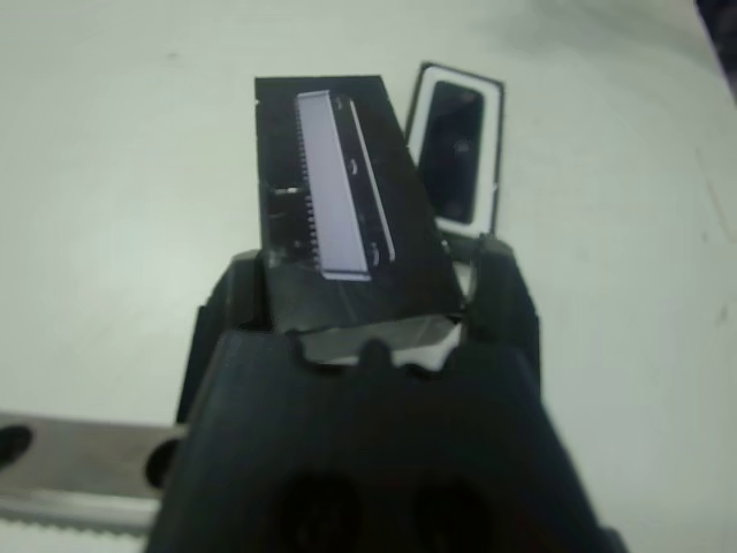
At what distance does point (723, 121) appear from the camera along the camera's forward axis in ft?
0.814

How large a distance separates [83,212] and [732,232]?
0.353 metres

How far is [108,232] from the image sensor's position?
0.474ft

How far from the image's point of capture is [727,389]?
154mm

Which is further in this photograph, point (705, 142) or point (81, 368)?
point (705, 142)

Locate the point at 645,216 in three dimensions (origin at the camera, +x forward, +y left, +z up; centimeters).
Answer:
(19.2, -17.0, 3.6)

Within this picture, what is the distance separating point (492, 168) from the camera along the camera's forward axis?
165 mm

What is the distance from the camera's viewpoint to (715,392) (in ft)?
0.500

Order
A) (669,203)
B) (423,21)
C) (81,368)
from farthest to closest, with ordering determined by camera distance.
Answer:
1. (423,21)
2. (669,203)
3. (81,368)

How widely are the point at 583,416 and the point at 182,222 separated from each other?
19.0 cm

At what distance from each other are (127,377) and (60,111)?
0.468 feet

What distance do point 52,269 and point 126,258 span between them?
27 millimetres

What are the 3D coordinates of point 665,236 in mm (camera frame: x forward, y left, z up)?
(188, -178, 23)

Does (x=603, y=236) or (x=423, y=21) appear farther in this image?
(x=423, y=21)

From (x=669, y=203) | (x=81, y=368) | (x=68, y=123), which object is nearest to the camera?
(x=81, y=368)

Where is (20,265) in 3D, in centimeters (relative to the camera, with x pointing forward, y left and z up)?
(13.4, 13.1, 0.5)

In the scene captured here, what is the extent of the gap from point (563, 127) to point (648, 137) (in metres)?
0.065

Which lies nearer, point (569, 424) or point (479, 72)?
point (569, 424)

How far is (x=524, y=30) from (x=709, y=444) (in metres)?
0.287

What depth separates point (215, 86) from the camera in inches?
7.39

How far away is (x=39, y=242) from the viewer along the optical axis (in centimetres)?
13.9

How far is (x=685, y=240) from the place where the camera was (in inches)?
7.44

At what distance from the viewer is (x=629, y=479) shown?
0.132 m
